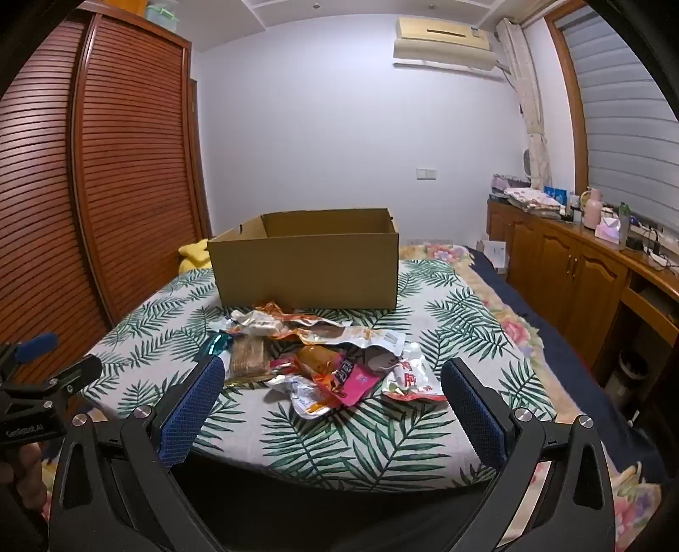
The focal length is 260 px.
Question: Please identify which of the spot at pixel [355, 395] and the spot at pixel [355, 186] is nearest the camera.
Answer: The spot at pixel [355, 395]

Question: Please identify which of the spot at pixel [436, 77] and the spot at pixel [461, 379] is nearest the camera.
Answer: The spot at pixel [461, 379]

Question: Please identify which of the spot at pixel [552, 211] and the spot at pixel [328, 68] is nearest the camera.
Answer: The spot at pixel [552, 211]

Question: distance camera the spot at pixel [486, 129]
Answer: 1.68 m

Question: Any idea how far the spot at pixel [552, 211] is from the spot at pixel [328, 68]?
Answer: 1.99 m

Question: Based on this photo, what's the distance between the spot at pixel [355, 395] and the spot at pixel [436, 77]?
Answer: 2.39 m

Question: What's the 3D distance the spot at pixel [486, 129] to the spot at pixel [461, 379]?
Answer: 2.44 m

